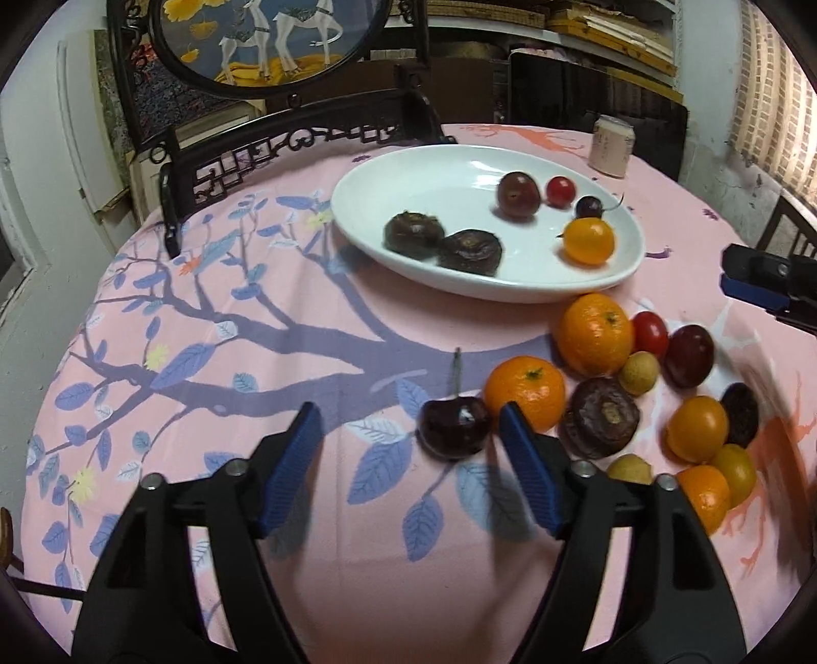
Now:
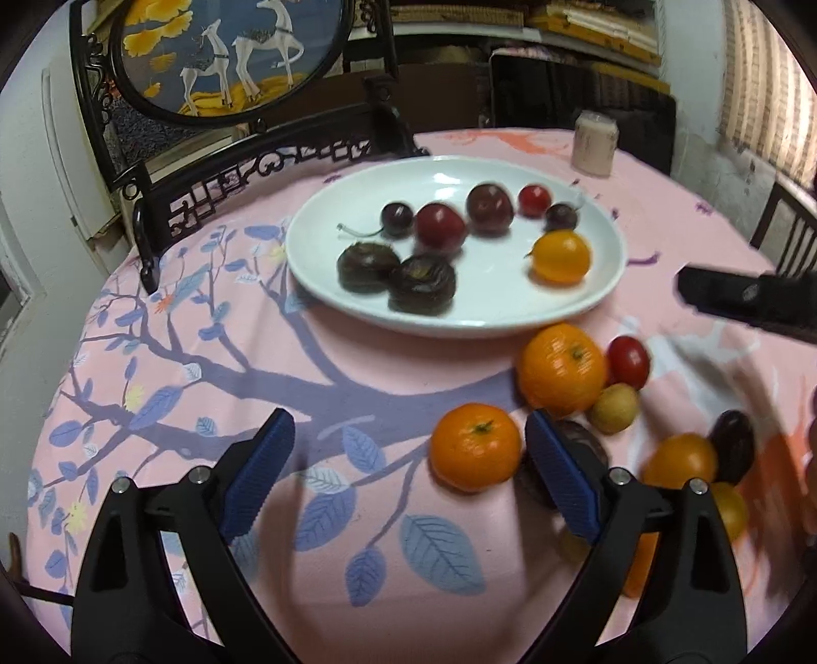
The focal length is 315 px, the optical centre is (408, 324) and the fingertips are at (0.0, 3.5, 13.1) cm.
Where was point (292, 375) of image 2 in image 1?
[341, 330]
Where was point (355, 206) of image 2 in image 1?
[394, 181]
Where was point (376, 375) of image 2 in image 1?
[425, 333]
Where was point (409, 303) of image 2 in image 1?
[460, 268]
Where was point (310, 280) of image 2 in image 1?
[364, 240]
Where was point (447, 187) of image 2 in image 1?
[479, 173]
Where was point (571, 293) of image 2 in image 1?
[597, 272]
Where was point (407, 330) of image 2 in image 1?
[461, 290]
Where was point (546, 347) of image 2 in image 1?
[584, 311]
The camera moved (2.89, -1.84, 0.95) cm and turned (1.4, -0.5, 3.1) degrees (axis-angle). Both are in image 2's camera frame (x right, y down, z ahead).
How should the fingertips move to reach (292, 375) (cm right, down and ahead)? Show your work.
Same point in image 1: (341, 330)
Lens distortion: too large to triangulate
Estimated depth ≈ 16.8 cm
Right of the camera ≈ -6.6 cm
Down from the camera ≈ 2.9 cm
Offset = (right, down, depth) - fingertips = (-6.6, 2.9, 16.8) - (0.0, 3.5, 13.1) = (-6.6, -0.6, 3.7) cm
Between the fingers? no
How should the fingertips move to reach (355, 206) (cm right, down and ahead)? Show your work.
Same point in image 1: (394, 181)
Lens distortion: small
Without the rotation = (394, 181) rotated by (-1.4, 0.5, -3.1) degrees = (389, 191)
Disparity in x = 389 - 355 = 34 px
Pixels from centre = 389 - 408 = -19 px
Depth = (focal length · move right - pixels from centre · move ahead) / disparity = (315 · 2.89 - (-19) · 0.95) / 34 = (910.35 - (-18.05)) / 34 = 928.4 / 34 = 27.3 cm
Right of the camera ≈ -4.9 cm
Down from the camera ≈ -10.9 cm
Offset = (right, down, depth) - fingertips = (-4.9, -10.9, 27.3) - (0.0, 3.5, 13.1) = (-4.9, -14.4, 14.2) cm
Between the fingers? no
